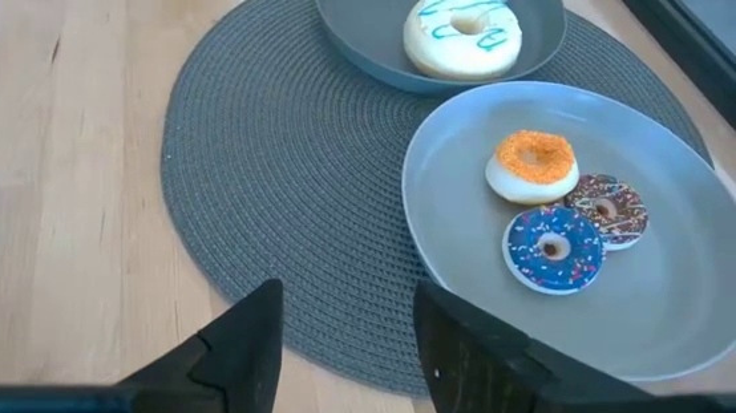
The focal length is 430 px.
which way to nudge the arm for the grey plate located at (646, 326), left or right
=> right
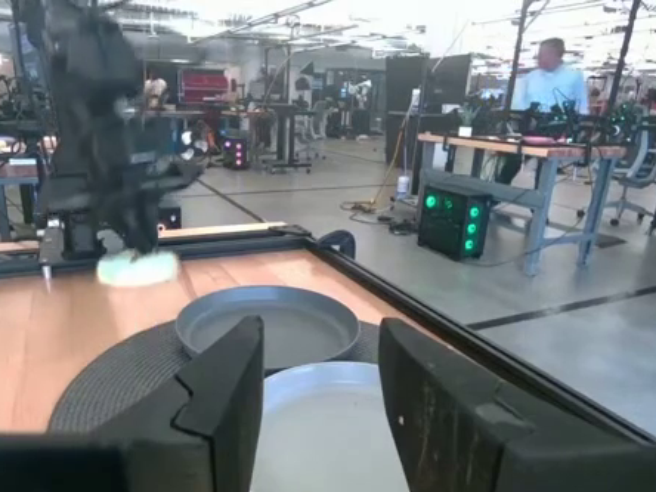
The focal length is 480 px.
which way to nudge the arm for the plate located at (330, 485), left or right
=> right
